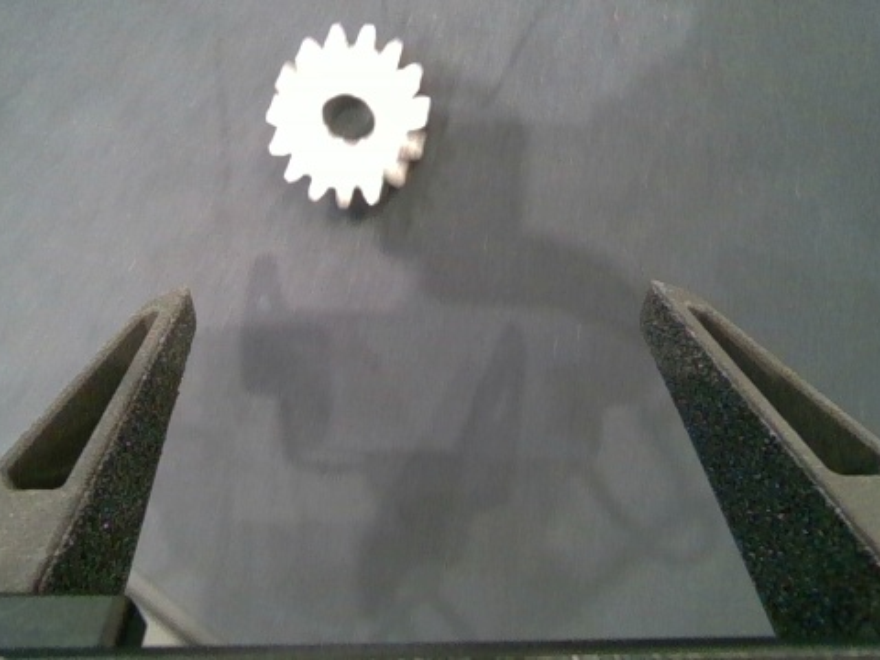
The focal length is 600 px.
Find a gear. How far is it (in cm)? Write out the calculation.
Location: (347, 112)
Opposite edges: (310, 176), (397, 41)
Size in the image = sqrt((397 - 310)^2 + (176 - 41)^2) = 161 px
Actual size ≈ 4.0 cm
Distance from the camera = focal length * actual size / size in the image = 600 * 4.0 / 161 = 14.9 cm
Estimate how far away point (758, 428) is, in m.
0.086
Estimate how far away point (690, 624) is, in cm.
21.7
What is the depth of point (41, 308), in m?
0.210
